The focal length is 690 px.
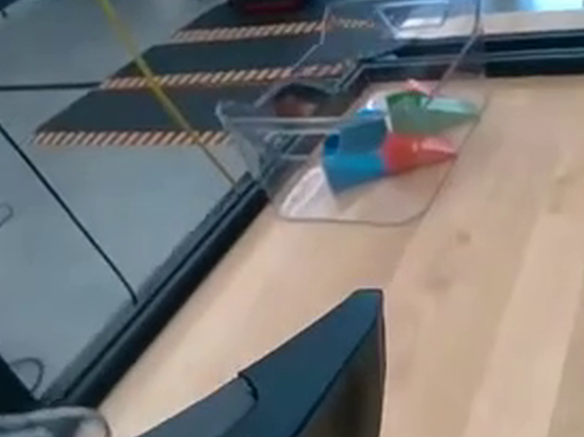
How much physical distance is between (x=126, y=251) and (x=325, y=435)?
259.2 cm

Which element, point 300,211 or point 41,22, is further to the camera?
point 41,22

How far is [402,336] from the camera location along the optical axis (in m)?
0.463

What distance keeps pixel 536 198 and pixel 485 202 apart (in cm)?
4.2

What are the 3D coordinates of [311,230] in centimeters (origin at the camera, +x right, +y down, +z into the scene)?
(1.9, 1.0, 60.6)

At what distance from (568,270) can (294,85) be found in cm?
39.6

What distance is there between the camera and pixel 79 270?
2626 millimetres

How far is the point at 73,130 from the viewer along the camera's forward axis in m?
3.675

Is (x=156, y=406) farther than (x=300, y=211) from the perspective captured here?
No

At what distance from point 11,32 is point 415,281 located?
211.70 inches

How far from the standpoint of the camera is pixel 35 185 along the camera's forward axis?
334.2cm

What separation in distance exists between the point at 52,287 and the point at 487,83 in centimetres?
215.3

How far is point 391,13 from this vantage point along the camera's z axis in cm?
79.1

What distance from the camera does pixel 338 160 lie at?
62.1cm

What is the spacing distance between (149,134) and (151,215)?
70.8cm

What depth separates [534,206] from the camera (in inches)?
20.69

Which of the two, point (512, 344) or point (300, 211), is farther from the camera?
point (300, 211)

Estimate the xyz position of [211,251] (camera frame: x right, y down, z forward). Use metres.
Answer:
(-0.063, 0.027, 0.608)

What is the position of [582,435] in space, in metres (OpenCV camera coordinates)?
(0.157, 0.119, 0.352)

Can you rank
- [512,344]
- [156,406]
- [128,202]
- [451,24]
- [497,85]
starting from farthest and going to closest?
[128,202]
[451,24]
[497,85]
[156,406]
[512,344]

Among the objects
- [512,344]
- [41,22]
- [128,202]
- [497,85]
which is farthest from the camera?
[41,22]

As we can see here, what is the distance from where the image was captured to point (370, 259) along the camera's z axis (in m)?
0.544

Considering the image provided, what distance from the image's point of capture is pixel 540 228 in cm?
50.4
